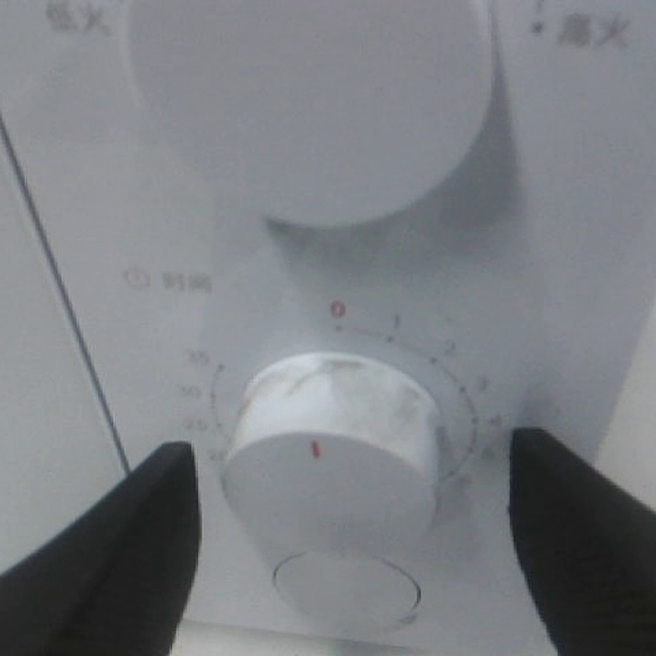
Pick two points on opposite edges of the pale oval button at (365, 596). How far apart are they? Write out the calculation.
Real size ≈ 3.4 cm
Opposite edges: (275, 586), (419, 603)
Size in the image = √((419 - 275)² + (603 - 586)²) = 145 px
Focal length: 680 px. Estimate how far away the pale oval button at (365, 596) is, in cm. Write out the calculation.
Distance = focal length · real size / size in the image = 680 · 3.4 / 145 = 15.9 cm
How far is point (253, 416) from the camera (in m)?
0.109
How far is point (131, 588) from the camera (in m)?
0.087
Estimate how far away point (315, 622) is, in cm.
17.4
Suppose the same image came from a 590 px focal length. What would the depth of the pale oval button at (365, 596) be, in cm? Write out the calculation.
Distance = focal length · real size / size in the image = 590 · 3.4 / 145 = 13.8 cm
